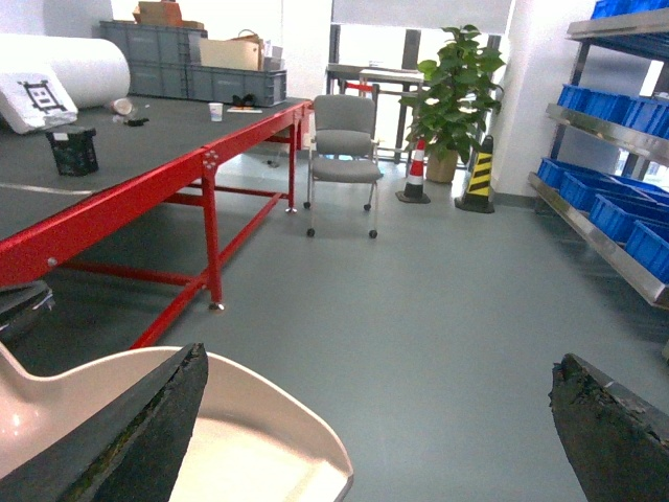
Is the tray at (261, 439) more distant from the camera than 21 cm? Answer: Yes.
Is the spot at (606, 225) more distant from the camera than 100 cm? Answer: Yes.
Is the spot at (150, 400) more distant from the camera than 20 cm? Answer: No.
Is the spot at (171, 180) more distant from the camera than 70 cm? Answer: Yes.
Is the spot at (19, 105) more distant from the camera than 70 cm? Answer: Yes.
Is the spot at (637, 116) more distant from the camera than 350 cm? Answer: No.
